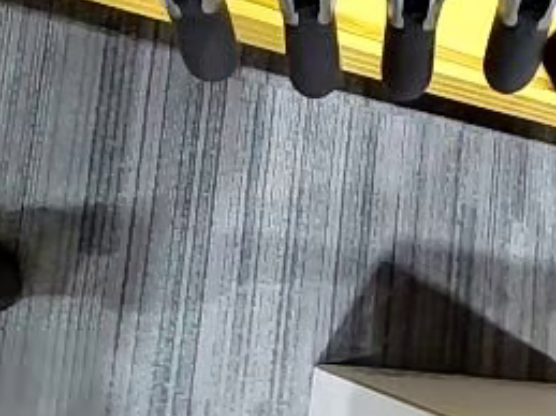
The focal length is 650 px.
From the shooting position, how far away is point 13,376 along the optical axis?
1.827ft

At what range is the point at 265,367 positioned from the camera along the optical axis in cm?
59.8

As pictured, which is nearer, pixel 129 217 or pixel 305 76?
pixel 305 76

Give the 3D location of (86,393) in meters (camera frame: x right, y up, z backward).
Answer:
(-0.155, -0.155, -0.567)

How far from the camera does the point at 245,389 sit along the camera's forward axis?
1.945 feet

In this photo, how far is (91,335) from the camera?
1.868 feet

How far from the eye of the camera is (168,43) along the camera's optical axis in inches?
23.77

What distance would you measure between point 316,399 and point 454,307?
0.556 ft

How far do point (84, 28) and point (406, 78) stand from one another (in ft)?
1.574

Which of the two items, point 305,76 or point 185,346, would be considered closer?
point 305,76

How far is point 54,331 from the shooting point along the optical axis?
56.4 centimetres

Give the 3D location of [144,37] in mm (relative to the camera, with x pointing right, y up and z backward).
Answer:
(-110, 147, -600)

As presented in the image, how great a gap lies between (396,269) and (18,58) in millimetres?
371

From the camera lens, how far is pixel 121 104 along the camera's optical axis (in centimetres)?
58.9

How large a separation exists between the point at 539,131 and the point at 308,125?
25.9cm

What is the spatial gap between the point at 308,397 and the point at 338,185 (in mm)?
204

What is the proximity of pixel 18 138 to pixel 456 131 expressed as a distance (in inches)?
15.64

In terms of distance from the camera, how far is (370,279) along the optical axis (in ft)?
2.033

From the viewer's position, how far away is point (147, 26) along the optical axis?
0.602 metres

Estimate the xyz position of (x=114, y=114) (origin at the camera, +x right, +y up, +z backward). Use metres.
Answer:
(-0.133, 0.078, -0.586)

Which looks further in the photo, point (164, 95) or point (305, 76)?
point (164, 95)
